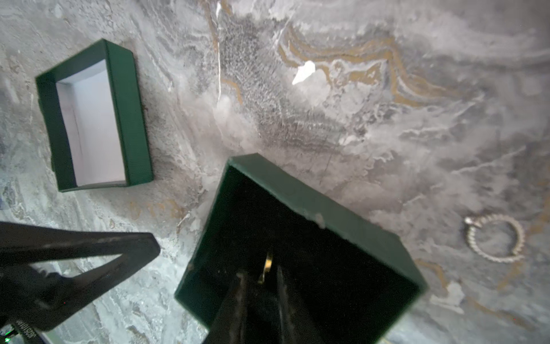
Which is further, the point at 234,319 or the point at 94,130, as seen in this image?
the point at 94,130

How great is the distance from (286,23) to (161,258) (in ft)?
0.558

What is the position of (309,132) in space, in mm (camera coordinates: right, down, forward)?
(24, -18, 101)

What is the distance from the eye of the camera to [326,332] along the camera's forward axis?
0.346 feet

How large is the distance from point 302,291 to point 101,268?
107mm

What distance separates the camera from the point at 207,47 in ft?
0.380

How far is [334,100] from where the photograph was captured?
0.095 metres

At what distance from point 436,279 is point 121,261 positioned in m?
0.153

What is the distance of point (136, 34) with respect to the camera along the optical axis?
0.440ft

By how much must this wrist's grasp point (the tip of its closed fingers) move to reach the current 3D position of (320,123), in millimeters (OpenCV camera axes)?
(28, -73, 3)

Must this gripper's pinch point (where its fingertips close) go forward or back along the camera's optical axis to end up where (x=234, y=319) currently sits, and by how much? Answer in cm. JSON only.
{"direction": "back", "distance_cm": 2.9}

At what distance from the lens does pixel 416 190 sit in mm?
87

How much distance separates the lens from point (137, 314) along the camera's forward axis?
0.169 meters

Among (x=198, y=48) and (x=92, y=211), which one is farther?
(x=92, y=211)

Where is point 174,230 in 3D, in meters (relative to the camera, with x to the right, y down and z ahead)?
(-0.066, 0.042, 0.142)

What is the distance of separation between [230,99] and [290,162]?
0.050m

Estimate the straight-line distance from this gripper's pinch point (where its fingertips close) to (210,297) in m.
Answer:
0.041

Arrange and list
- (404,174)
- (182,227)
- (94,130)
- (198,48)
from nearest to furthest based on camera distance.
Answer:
(404,174)
(198,48)
(182,227)
(94,130)

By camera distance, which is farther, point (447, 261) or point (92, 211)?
point (92, 211)

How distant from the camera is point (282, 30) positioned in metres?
0.100

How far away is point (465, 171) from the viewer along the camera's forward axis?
8.0 cm

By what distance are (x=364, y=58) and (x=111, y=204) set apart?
20.7 centimetres

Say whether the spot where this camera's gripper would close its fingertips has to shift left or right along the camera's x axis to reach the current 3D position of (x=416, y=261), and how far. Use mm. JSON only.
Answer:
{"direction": "right", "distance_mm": 71}

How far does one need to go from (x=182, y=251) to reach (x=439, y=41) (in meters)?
0.180

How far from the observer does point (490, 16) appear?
73 mm

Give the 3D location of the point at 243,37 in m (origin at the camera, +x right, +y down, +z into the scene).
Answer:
(-0.011, -0.069, 0.107)

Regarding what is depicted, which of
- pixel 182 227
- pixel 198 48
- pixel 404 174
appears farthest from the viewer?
pixel 182 227
